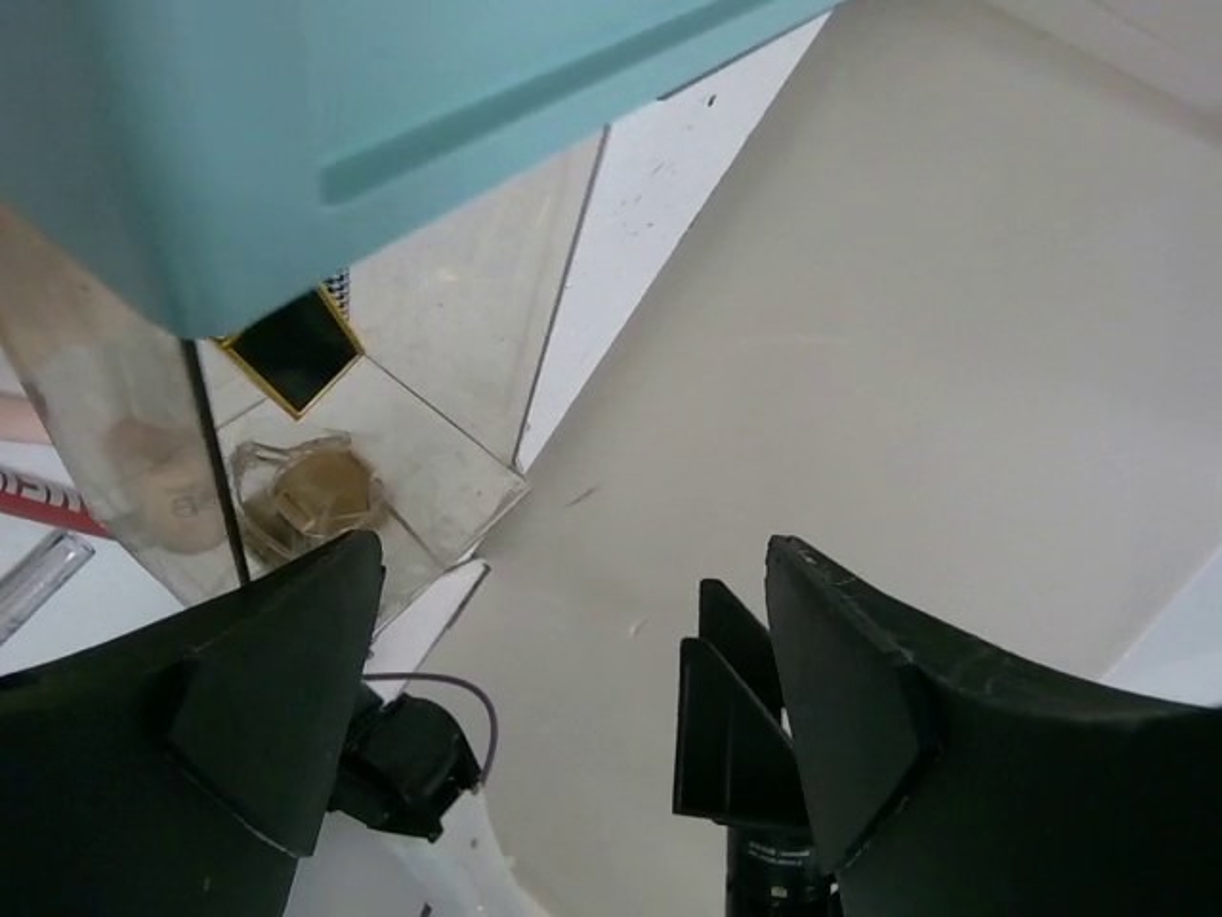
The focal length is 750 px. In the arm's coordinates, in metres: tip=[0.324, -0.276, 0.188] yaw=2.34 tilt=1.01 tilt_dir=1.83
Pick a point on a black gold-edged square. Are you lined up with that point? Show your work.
Black gold-edged square: pixel (302, 348)
Going straight down, the gripper lands at: (313, 363)
Error right in the picture ≈ 0.001 m
Error up in the picture ≈ 0.005 m
Picture right, in the arm's axes = (cos(yaw), sin(yaw)) = (cos(2.34), sin(2.34)) = (-0.696, 0.718)
Picture up, in the arm's axes = (-sin(yaw), cos(yaw)) = (-0.718, -0.696)
Move = error right × picture right + error up × picture up = 0.001 × (-0.696, 0.718) + 0.005 × (-0.718, -0.696) = (-0.004, -0.003) m
Target = tip + move = (0.324, -0.276) + (-0.004, -0.003) = (0.320, -0.279) m
Distance to move = √((-0.004)² + (-0.003)²) = 0.005 m
Lined up (within 0.02 m)? 0.005 < 0.02, so yes
